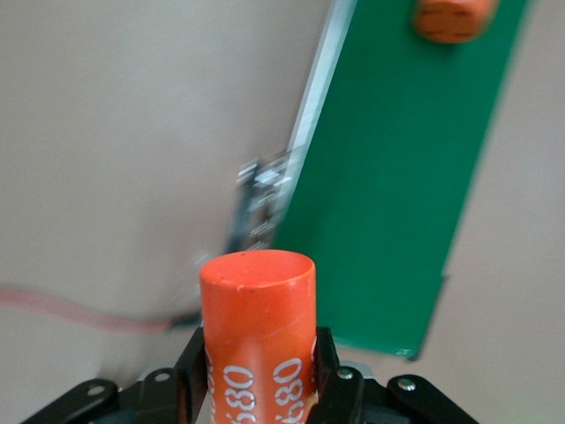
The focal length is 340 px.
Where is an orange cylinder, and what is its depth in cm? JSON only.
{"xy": [258, 291], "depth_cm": 11.5}
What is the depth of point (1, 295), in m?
0.258
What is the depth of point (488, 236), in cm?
38.0
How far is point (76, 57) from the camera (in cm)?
25.7
